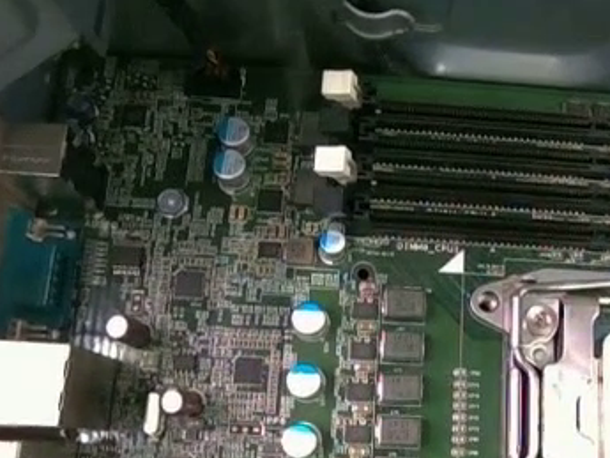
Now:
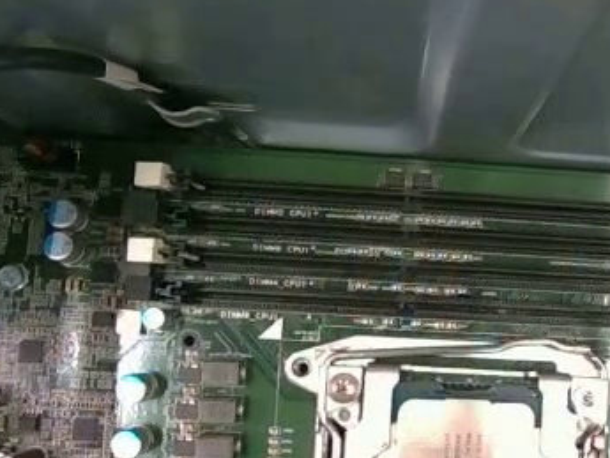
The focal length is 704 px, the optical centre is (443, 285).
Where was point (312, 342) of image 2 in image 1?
[496, 276]
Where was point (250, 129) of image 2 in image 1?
[424, 58]
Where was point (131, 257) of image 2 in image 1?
[322, 167]
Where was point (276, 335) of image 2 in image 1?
[458, 268]
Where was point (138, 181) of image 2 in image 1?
[326, 90]
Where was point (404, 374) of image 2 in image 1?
[602, 306]
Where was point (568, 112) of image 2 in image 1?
out of view
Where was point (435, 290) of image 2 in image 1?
out of view
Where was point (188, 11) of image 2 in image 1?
out of view
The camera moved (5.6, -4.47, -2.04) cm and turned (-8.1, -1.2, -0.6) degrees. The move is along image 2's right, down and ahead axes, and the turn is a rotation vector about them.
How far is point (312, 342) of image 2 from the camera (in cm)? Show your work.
Match in image 1: (496, 276)
Lens distortion: small
Without the rotation = (496, 276) rotated by (8.1, 1.2, 0.6) degrees = (512, 176)
Shift in x = 512 - 312 = 200 px
Pixels from centre = 512 - 443 = 69 px
Depth = (focal length * move right - pixels from centre * move ahead) / shift = (704 * 5.6 - 69 * (-2.04)) / 200 = (3942.4 - (-140.76)) / 200 = 4083.16 / 200 = 20.4 cm
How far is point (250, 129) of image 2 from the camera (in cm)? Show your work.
Match in image 1: (424, 58)
Lens distortion: small
Without the rotation = (424, 58) rotated by (8.1, 1.2, 0.6) degrees = (441, -58)
Shift in x = 441 - 250 = 191 px
Pixels from centre = 441 - 443 = -2 px
Depth = (focal length * move right - pixels from centre * move ahead) / shift = (704 * 5.6 - (-2) * (-2.04)) / 191 = (3942.4 - 4.08) / 191 = 3938.32 / 191 = 20.6 cm
